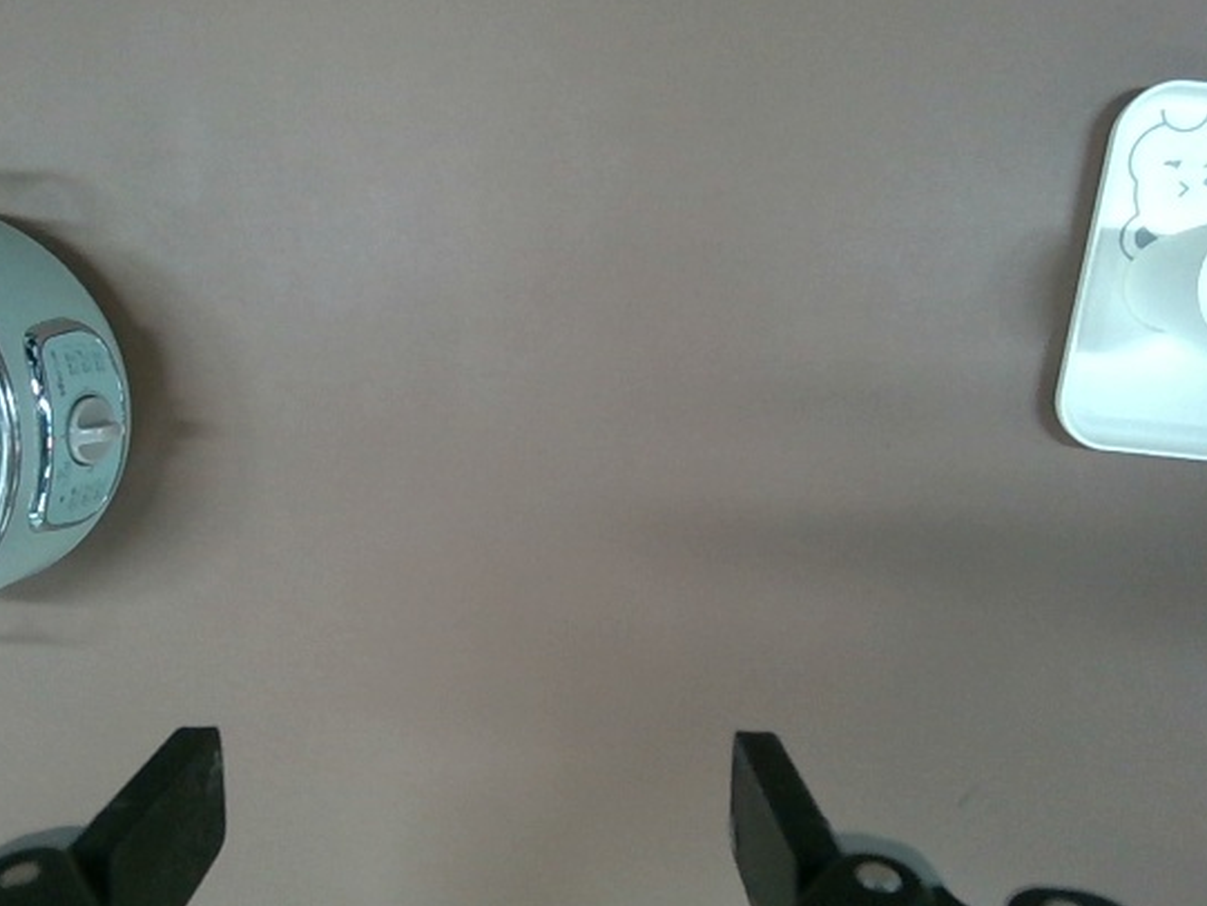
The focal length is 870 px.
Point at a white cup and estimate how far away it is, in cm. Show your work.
Pixel: (1181, 284)
Endpoints: (1181, 233), (1181, 335)
Apparent size = 335 - 233 = 102 px
Physical size ≈ 5.8 cm
Distance from the camera = focal length × physical size / apparent size = 870 × 5.8 / 102 = 49.5 cm
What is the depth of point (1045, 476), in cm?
55.8
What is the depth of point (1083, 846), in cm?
60.0
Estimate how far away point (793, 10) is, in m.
0.518
